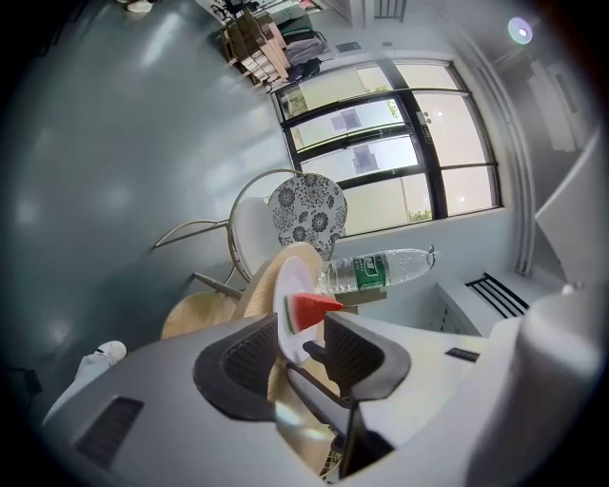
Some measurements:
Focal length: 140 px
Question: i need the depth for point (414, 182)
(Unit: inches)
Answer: 80.0 in

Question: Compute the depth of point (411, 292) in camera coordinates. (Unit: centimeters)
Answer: 215.9 cm

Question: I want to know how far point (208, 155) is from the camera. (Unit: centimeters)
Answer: 81.7 cm

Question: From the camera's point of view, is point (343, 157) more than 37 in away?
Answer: yes

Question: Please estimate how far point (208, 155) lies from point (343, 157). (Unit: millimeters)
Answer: 2235 mm

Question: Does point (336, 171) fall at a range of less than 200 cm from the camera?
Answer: no

